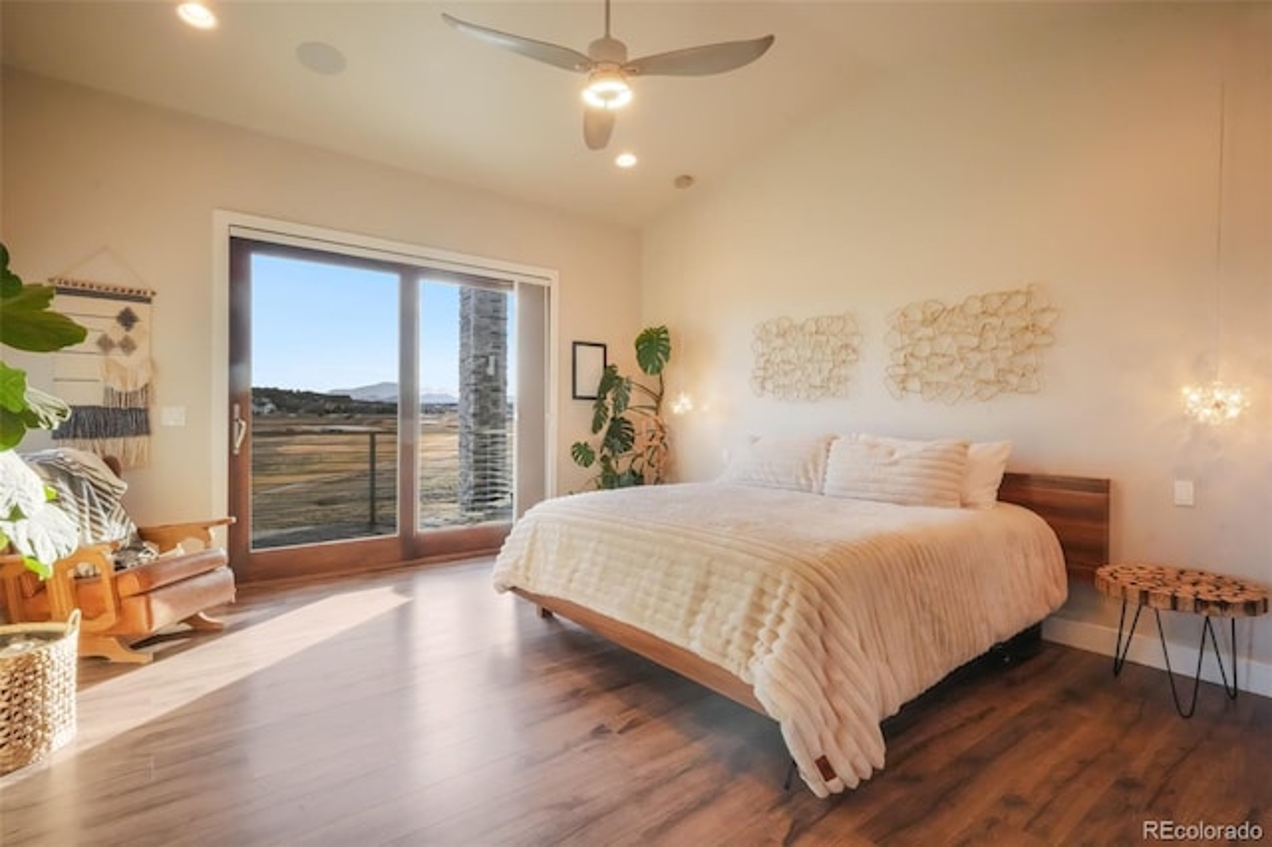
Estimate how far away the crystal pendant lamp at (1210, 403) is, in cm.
264.3
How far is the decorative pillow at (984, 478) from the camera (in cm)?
308.2
